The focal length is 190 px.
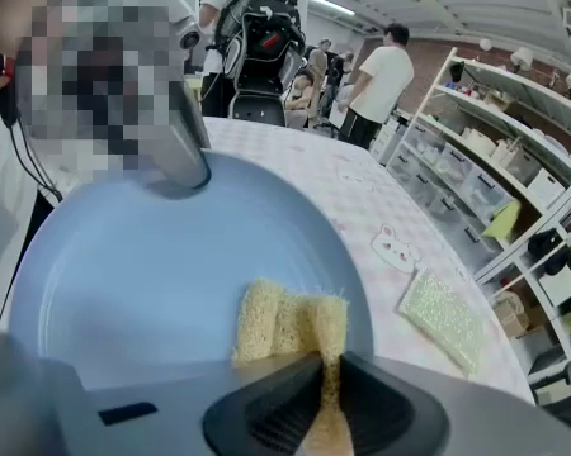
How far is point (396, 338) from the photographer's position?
14.3 cm

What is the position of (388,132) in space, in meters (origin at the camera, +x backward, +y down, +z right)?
(-2.616, -1.570, 1.528)

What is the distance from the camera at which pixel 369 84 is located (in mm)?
1375

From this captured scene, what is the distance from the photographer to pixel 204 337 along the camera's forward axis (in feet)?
0.386

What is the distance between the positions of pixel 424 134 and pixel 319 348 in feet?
8.645

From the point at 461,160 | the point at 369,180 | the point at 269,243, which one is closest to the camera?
the point at 269,243

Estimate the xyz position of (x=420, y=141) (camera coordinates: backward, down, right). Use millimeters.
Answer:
(-1884, -1124, 1550)

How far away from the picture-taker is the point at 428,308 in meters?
0.157

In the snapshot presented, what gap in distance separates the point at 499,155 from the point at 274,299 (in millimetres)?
2218

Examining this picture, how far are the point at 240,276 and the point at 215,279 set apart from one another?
0.060 feet

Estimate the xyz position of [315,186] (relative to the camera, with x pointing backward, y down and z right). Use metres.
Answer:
(-0.311, -0.068, 0.047)

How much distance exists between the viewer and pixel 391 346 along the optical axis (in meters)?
0.137

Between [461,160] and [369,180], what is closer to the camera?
[369,180]

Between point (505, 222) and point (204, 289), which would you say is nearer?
point (204, 289)

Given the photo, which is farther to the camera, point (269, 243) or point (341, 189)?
point (341, 189)

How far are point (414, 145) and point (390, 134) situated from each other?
0.730 m

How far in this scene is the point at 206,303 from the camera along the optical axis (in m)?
0.128

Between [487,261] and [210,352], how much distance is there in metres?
1.938

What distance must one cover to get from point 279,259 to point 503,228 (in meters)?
1.886

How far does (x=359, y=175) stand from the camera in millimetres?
392

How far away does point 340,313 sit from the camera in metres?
0.096

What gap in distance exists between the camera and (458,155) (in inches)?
51.42

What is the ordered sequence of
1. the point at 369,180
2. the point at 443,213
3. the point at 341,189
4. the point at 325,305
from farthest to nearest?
the point at 443,213
the point at 369,180
the point at 341,189
the point at 325,305
